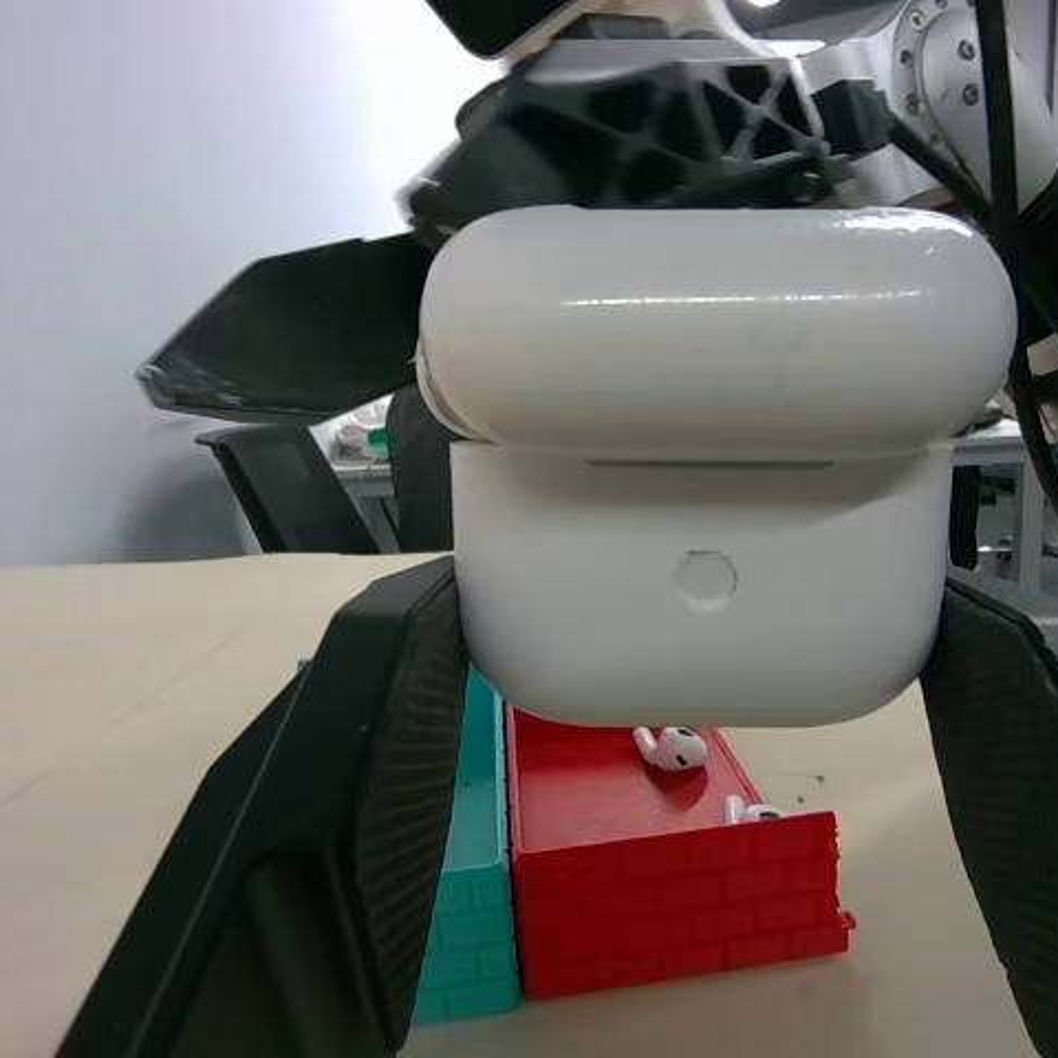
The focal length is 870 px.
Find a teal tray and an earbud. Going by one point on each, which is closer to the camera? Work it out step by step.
Teal tray: pixel (470, 953), depth ≈ 19.8 cm
Earbud: pixel (677, 750), depth ≈ 31.2 cm
Compare the depths: 19.8 < 31.2
Answer: teal tray
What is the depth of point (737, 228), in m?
0.075
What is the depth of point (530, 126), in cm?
11.5
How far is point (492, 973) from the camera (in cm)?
20.0
